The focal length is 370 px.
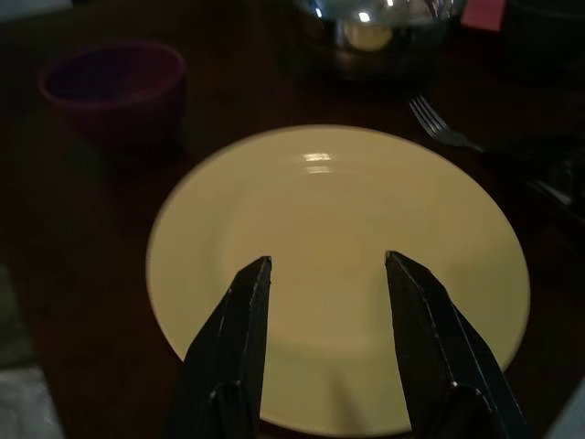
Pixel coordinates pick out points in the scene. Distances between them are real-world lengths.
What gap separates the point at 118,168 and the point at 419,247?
0.752 ft

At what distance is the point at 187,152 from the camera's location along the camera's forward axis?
12.02 inches

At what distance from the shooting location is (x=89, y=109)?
0.243m

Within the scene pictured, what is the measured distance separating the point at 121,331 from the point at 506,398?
0.631 ft

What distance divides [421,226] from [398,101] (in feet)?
0.522

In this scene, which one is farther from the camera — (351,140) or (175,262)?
(351,140)

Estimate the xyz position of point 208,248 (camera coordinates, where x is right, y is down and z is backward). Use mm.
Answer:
(-54, 18, -229)

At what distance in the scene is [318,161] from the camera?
281 millimetres

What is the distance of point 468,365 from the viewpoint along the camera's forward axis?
0.228 ft

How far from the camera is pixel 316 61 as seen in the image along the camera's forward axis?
0.379 metres

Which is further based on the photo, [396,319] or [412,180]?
[412,180]

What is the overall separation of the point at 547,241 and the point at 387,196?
0.350 feet

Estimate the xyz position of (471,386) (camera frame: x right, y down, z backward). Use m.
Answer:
(0.031, 0.030, -0.067)

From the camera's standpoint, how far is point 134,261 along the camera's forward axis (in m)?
0.232

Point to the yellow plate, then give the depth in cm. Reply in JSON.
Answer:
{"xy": [338, 266], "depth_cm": 22.6}

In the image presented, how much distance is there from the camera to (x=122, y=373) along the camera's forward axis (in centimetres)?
19.0

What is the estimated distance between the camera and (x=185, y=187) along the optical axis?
253mm

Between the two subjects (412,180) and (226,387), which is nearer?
(226,387)
